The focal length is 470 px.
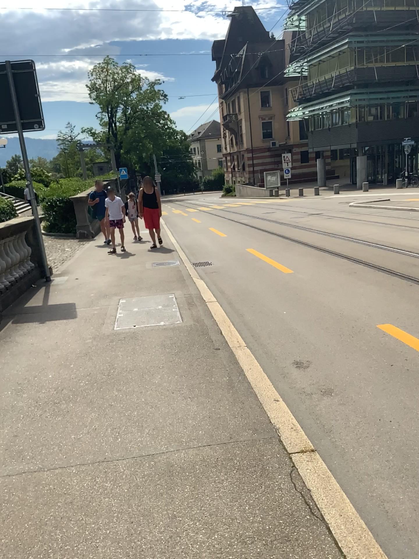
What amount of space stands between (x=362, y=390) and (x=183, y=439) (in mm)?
1375

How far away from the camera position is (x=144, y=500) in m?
2.19

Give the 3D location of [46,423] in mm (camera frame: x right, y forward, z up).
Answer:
(-1045, 2994, -964)

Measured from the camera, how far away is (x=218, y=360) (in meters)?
3.83

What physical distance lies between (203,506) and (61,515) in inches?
25.7

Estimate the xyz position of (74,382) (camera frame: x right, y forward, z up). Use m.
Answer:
(-1.04, 3.62, -0.84)

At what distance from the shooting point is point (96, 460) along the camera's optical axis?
2.54m

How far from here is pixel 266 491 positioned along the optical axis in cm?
219

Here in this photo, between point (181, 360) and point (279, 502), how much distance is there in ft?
6.25

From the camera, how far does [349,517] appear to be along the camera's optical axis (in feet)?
6.58

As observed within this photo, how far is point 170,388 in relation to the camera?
3381mm

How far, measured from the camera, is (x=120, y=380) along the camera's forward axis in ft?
11.8

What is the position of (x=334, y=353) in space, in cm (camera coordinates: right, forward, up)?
(108, 402, -69)

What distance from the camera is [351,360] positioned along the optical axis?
12.7 feet

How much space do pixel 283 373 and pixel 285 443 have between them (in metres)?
1.20

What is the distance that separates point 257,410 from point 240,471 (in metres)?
0.65

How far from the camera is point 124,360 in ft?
13.2
